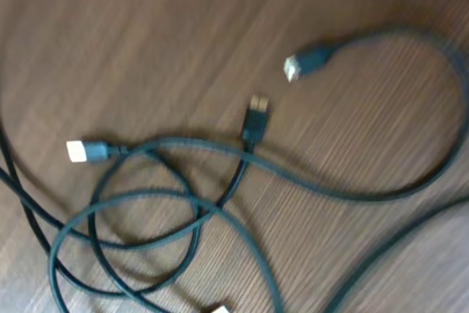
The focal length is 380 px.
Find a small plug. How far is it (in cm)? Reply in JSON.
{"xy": [257, 113], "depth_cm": 26.3}
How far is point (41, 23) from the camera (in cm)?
29.6
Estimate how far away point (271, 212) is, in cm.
26.8
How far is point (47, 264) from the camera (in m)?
0.306
